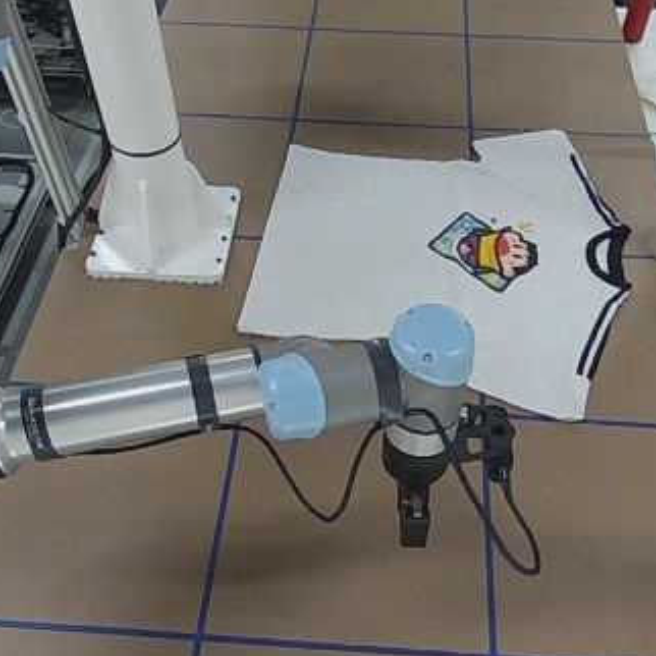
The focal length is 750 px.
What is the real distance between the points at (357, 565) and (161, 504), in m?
0.311
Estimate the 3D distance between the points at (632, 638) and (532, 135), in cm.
114.2
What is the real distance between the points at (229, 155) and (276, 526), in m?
0.911
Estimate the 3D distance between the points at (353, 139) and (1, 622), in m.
1.219
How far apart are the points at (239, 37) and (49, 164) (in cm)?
82.9
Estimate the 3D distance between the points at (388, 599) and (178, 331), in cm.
61.8
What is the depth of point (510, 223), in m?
1.504
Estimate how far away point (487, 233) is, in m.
1.497
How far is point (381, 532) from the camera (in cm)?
111.4
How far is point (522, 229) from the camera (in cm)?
149.4
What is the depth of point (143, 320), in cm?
135.4
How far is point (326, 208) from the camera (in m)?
1.523
